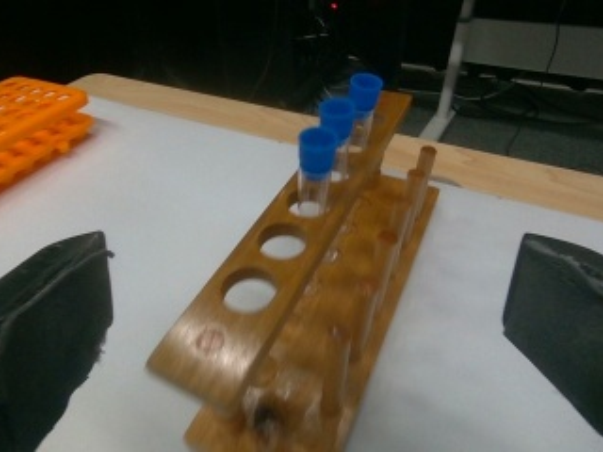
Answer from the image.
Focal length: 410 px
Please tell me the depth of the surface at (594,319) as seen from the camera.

7.2 centimeters

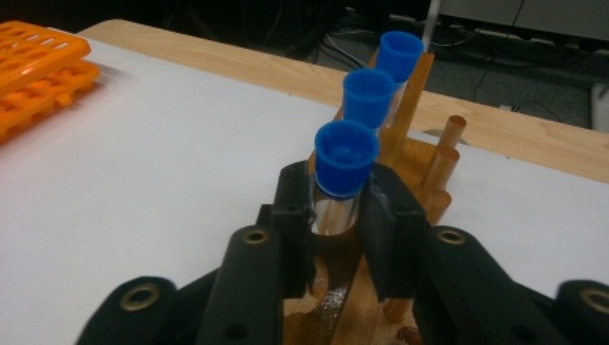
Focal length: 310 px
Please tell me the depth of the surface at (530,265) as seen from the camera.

18.7 centimeters

